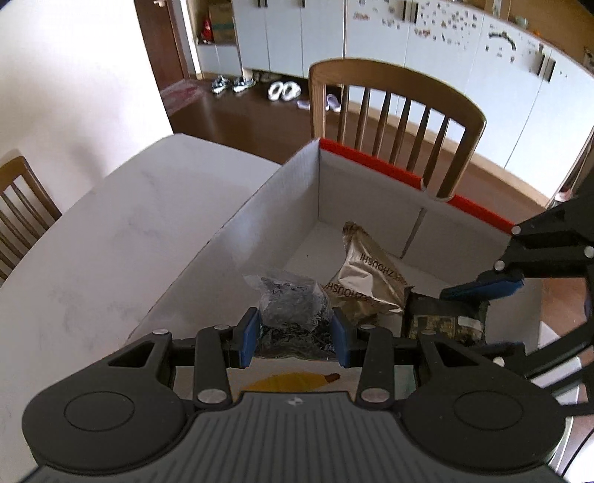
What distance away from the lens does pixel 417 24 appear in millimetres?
1078

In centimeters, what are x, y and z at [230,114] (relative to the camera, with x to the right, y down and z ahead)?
(-49.8, -102.2, 195.3)

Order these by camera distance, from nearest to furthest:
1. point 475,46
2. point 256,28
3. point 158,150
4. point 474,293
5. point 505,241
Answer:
point 474,293 → point 505,241 → point 158,150 → point 475,46 → point 256,28

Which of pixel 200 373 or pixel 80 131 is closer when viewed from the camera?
pixel 200 373

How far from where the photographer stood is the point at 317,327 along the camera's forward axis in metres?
0.139

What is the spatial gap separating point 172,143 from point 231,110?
1.839 meters

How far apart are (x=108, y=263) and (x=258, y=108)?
6.649ft

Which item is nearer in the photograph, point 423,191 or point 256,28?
point 423,191

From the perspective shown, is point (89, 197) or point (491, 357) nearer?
point (491, 357)

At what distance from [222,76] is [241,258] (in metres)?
2.752

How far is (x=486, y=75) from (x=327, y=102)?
3.799 feet

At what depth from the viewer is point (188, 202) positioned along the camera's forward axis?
341 millimetres

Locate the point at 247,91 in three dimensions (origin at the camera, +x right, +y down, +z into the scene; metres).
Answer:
(-0.420, -1.379, 2.186)

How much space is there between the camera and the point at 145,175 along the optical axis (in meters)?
0.380

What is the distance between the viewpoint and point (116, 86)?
0.765 meters

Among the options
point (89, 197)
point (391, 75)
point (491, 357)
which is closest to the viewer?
point (491, 357)

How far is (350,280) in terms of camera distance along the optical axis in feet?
0.686

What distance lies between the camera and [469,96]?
1223mm

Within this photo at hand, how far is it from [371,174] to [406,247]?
0.286 feet

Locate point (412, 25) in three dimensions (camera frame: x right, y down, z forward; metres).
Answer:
(0.671, -1.262, 1.101)

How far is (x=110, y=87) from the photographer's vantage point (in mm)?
748

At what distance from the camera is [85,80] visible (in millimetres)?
644

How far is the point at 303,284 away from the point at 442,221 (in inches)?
5.25
